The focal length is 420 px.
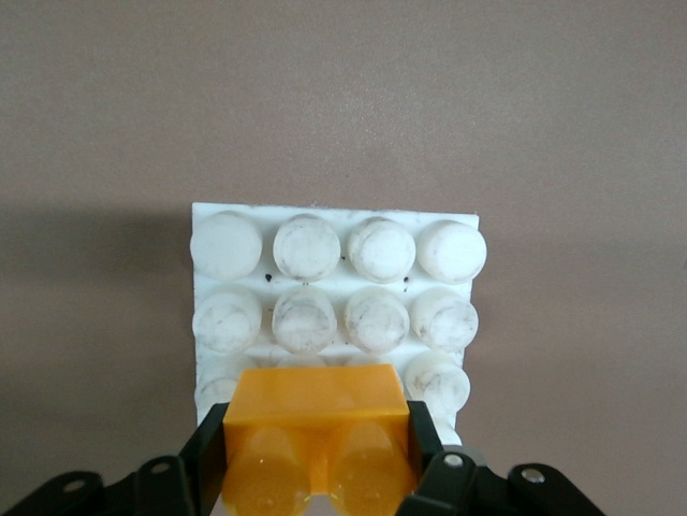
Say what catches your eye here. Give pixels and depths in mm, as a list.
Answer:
- yellow block (319, 419): 133 mm

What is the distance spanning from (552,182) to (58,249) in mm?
225

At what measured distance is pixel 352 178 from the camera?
0.611ft

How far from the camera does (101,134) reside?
16.7 cm

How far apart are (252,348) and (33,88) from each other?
0.13m

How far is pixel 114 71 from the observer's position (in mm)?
164

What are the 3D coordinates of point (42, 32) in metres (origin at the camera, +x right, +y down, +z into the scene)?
(-0.116, -0.087, 0.157)

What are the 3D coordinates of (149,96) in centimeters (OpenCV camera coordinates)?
(-8.0, -6.7, 16.7)

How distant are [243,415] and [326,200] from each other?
97 millimetres

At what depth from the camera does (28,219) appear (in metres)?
0.17

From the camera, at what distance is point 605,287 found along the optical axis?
21.7cm

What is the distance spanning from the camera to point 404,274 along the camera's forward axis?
0.576ft

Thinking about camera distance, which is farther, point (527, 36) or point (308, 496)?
point (527, 36)

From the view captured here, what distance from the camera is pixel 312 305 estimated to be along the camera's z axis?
17.3cm

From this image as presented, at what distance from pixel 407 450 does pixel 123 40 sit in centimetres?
18.6

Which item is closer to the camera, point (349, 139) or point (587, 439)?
point (349, 139)

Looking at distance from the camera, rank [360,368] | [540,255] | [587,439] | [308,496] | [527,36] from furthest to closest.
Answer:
[587,439] > [540,255] > [527,36] > [360,368] > [308,496]

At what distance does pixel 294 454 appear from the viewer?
0.407 ft
